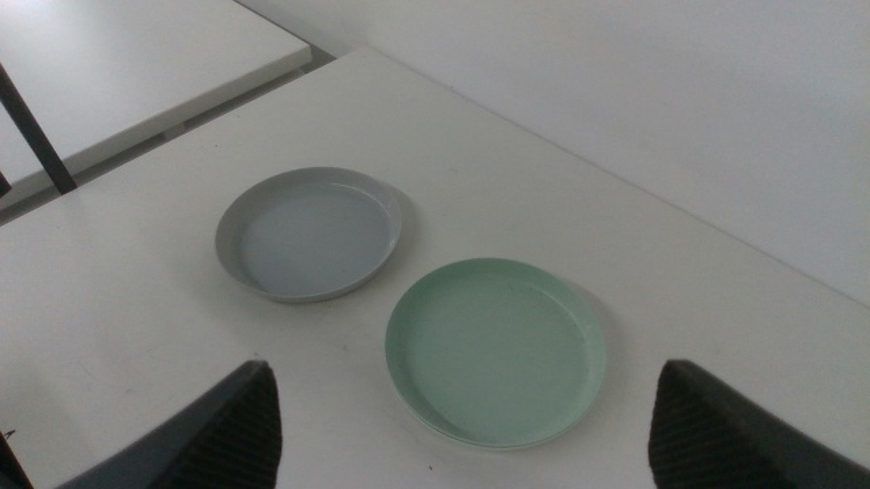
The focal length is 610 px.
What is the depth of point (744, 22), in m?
0.498
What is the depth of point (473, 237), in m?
0.631
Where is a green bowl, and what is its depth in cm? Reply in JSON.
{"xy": [496, 352], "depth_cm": 53.6}
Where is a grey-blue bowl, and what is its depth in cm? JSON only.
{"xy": [310, 235], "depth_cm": 63.2}
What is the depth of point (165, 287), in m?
0.596
